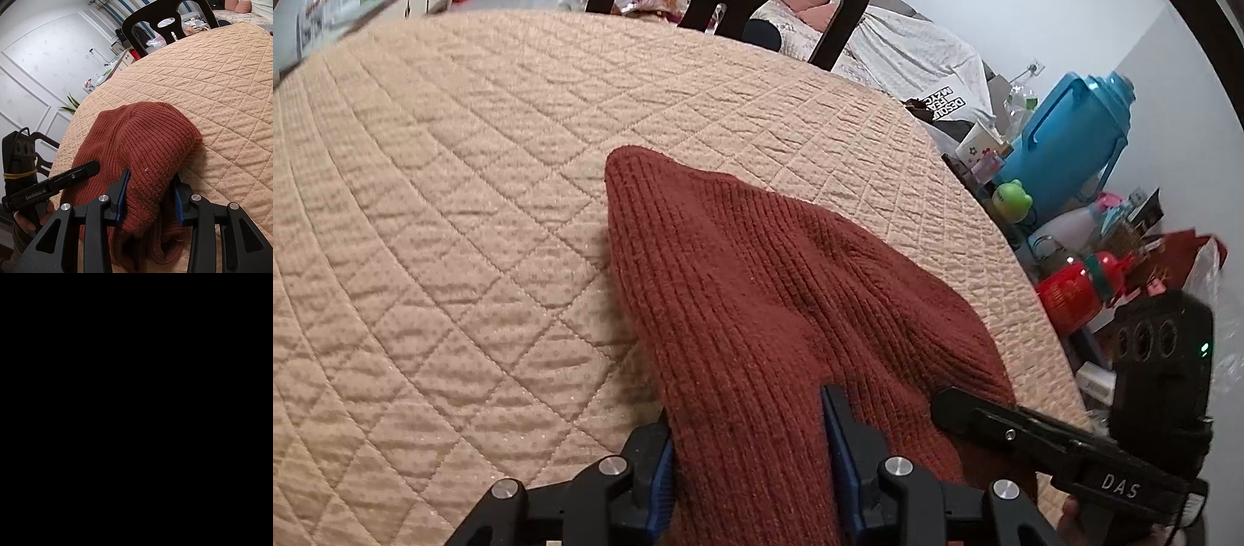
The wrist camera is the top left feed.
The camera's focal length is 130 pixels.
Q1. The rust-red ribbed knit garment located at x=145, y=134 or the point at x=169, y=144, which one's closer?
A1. The point at x=169, y=144 is nearer.

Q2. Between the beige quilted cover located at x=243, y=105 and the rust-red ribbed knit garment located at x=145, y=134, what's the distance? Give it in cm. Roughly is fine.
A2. That's roughly 12 cm.

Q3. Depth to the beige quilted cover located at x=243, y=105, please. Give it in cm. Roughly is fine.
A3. Its depth is about 11 cm.

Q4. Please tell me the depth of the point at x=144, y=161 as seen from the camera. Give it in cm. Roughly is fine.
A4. The depth is 10 cm.

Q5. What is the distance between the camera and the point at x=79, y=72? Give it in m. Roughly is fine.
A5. It's about 1.82 m away.

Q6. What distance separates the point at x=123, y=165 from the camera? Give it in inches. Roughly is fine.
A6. It's roughly 5 in from the lens.

